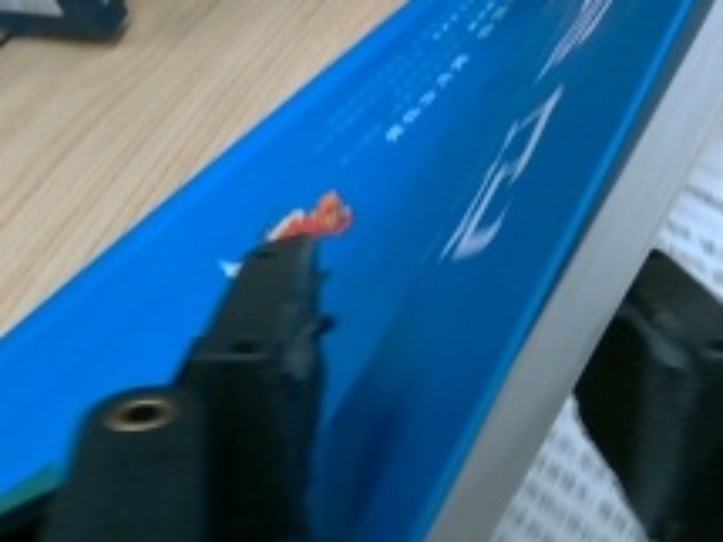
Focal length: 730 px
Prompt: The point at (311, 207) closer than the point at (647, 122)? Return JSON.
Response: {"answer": false}

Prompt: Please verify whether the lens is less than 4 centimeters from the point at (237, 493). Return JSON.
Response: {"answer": false}

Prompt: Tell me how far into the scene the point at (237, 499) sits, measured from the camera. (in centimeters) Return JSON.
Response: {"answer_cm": 8.3}

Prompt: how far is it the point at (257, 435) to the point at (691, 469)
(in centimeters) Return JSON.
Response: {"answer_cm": 4.7}

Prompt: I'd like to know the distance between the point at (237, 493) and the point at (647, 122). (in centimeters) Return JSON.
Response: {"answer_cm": 6.1}

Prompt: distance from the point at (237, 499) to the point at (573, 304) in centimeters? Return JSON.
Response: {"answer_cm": 4.4}

